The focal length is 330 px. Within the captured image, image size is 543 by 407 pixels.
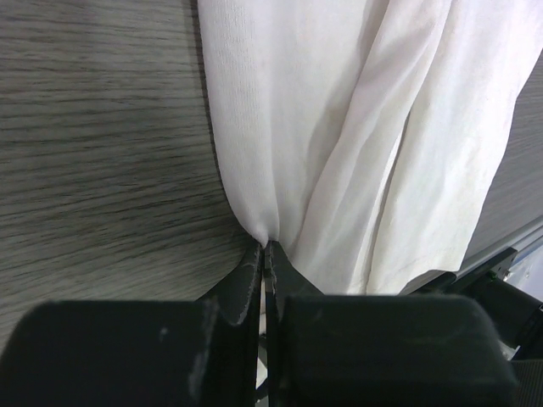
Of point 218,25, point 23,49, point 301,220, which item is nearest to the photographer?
point 23,49

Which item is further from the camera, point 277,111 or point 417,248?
point 417,248

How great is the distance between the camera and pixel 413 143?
179mm

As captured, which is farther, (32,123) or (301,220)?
(301,220)

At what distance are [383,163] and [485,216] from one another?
233mm

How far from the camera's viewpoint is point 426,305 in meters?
0.034

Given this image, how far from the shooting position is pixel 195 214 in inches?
4.90

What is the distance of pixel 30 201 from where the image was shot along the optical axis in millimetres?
90

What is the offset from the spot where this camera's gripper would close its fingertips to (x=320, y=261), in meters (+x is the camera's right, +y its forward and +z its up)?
(0.028, 0.023, -0.011)

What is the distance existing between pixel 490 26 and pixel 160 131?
7.24 inches

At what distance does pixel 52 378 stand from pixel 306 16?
12.1 centimetres

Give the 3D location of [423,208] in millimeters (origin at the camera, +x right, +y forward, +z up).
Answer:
(98, 214, -2)

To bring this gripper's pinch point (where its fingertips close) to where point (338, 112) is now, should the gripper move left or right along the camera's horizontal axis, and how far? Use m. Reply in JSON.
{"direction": "right", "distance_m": 0.032}

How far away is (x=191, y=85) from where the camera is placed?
0.102 metres

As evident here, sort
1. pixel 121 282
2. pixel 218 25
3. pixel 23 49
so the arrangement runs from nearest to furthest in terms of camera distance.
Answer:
1. pixel 23 49
2. pixel 218 25
3. pixel 121 282

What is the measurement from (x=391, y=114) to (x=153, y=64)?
0.341 ft

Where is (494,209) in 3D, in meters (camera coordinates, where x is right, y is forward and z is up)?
(0.226, 0.335, -0.004)

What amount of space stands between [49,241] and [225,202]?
0.059 metres

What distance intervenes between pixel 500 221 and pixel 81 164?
1.362 feet

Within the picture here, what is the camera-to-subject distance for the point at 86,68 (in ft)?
0.277

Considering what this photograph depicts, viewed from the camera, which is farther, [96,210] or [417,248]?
[417,248]

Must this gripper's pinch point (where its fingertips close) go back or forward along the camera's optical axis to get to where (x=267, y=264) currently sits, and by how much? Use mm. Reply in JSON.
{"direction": "back", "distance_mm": 35}

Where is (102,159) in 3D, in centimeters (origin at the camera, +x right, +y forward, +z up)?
(-5.0, 9.6, 1.3)

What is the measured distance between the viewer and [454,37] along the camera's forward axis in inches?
6.42

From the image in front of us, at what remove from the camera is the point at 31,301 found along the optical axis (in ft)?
0.337

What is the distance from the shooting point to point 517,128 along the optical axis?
276mm

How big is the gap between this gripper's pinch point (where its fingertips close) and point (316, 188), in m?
0.035
